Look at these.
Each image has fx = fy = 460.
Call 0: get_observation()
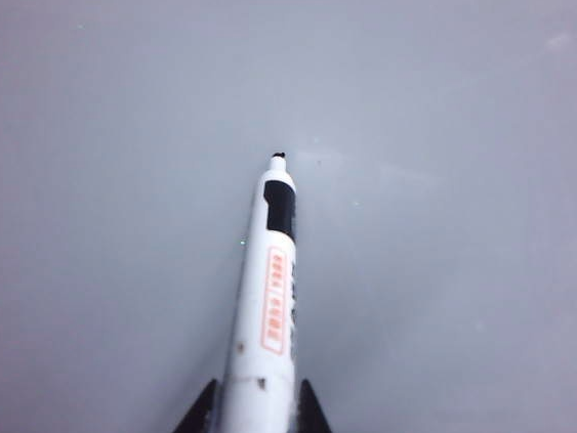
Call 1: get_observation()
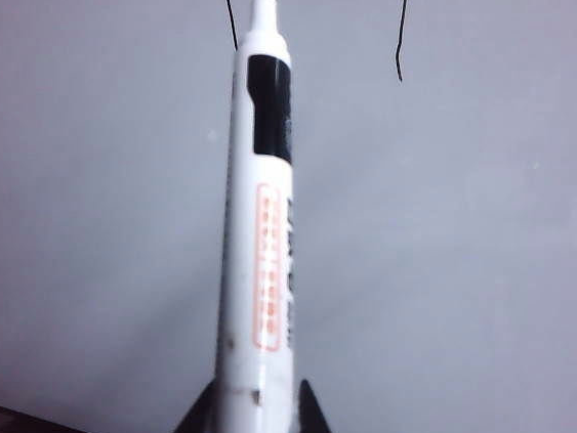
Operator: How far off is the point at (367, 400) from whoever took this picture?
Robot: It's 46.8 centimeters away.
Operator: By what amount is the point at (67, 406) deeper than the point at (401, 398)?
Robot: 24.3 centimeters farther.
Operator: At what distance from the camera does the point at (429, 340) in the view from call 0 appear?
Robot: The point at (429, 340) in the view from call 0 sits about 16.7 centimeters away.
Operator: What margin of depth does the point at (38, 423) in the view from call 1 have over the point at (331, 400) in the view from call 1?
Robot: 26.1 centimeters behind.
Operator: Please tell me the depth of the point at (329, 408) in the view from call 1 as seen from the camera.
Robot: 47.8 centimeters or so.
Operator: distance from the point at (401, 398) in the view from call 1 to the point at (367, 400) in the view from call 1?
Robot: Looks like 3.3 centimeters.
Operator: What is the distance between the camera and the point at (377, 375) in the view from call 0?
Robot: It's roughly 16.9 centimeters from the lens.
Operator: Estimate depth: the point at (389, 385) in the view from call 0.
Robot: Around 16.9 centimeters.
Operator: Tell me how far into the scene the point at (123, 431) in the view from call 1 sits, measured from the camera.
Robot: The camera is 67.1 centimeters from the point at (123, 431) in the view from call 1.
